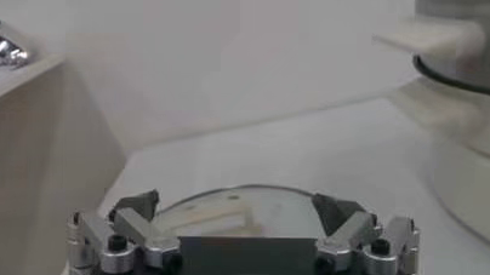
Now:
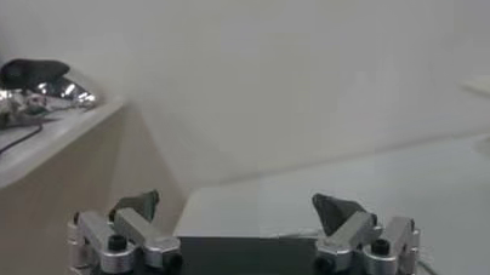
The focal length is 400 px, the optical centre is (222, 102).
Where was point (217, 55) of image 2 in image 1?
[157, 12]
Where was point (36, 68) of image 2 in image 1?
out of view
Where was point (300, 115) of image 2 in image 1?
[240, 74]
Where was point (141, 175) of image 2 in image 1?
[81, 135]
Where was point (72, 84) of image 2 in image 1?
[3, 40]
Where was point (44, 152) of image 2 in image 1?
out of view
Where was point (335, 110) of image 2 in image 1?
[274, 70]
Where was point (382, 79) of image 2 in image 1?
[319, 39]
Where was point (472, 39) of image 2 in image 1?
[404, 1]
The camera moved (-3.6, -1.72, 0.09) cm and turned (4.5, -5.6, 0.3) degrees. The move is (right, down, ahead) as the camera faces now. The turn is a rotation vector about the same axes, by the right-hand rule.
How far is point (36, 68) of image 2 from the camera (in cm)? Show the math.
In image 1: out of view, so can't triangulate
Depth by eye ≈ 67.1 cm
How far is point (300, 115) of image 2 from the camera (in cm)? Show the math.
In image 1: (240, 74)
Lens distortion: small
Without the rotation = (240, 74) rotated by (-4.5, 5.6, -0.3) degrees = (279, 105)
Shift in x = 279 − 300 = -21 px
Pixels from centre = 279 − 222 = 57 px
Depth = (focal length × move right − pixels from centre × move ahead) / shift = (400 × (-3.6) − 57 × 0.09) / (-21) = (-1440 − 5.13) / (-21) = -1445.13 / (-21) = 68.8 cm
